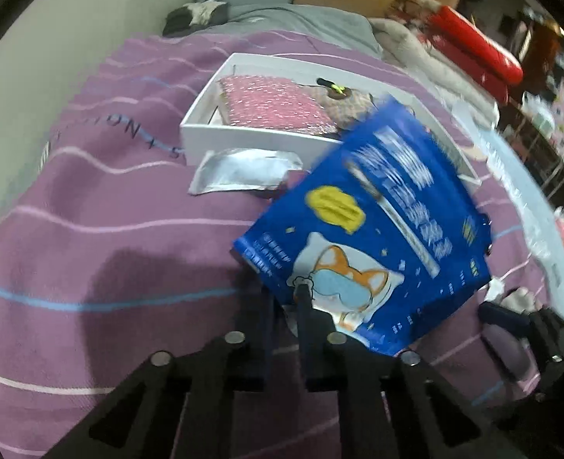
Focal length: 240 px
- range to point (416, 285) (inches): 4
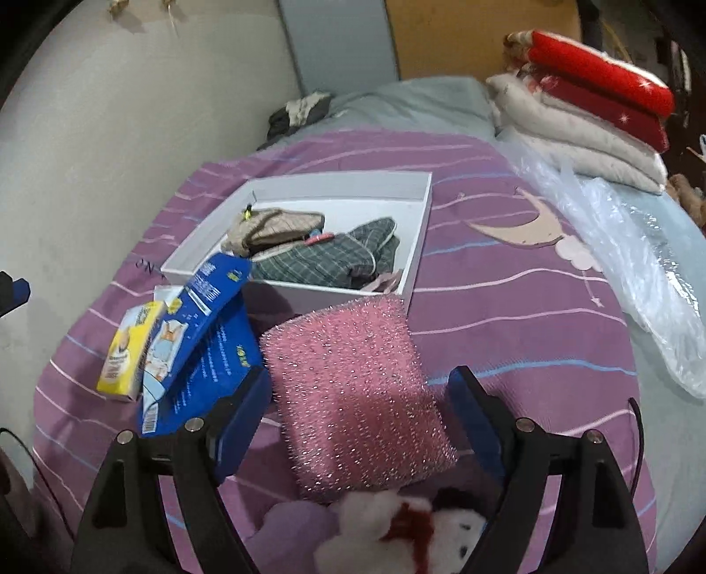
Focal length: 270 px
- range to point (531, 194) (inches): 10
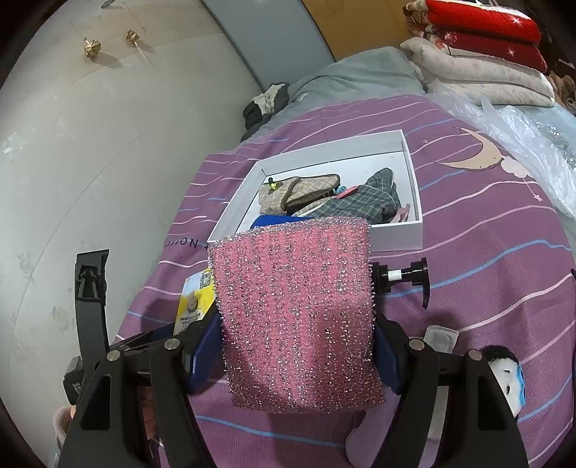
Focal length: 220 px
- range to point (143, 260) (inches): 18
